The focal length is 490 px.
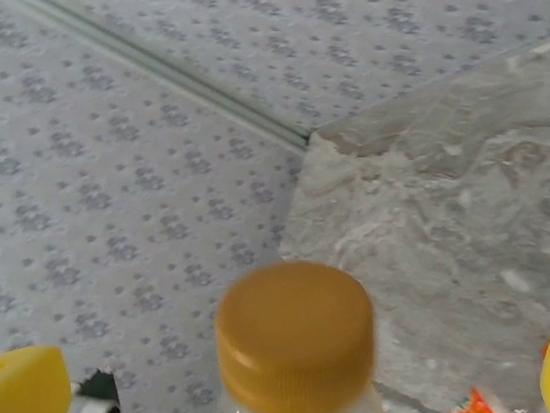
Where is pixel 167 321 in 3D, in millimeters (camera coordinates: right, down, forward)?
(-165, 178, 769)

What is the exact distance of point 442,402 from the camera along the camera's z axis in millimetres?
437

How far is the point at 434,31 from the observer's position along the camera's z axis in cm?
54.9

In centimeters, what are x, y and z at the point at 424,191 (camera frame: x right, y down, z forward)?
(17.4, -1.7, 55.7)

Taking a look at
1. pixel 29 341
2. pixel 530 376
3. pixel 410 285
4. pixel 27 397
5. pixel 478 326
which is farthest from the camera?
pixel 29 341

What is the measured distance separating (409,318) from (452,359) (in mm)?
70

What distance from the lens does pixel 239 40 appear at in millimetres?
684

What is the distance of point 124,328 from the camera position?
0.736 meters

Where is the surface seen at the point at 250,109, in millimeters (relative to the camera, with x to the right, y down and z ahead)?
(-42, -172, 857)

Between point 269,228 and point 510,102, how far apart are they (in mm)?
486

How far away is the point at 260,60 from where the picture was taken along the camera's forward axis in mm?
718

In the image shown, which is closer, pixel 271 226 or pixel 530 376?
pixel 530 376

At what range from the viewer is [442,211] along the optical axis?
52.0 centimetres

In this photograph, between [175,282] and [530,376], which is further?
[175,282]

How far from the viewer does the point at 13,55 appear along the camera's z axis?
0.696 m

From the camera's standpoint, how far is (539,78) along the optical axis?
47.1 cm

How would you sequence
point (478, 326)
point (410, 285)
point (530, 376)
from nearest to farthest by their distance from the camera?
point (530, 376) → point (478, 326) → point (410, 285)

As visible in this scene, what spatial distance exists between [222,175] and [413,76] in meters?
0.363

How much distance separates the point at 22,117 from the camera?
0.696 meters

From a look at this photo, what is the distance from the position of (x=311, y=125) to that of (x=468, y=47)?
1.202ft

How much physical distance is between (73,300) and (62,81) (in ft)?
1.057

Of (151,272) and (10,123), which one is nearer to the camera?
(10,123)

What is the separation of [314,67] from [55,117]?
386 millimetres
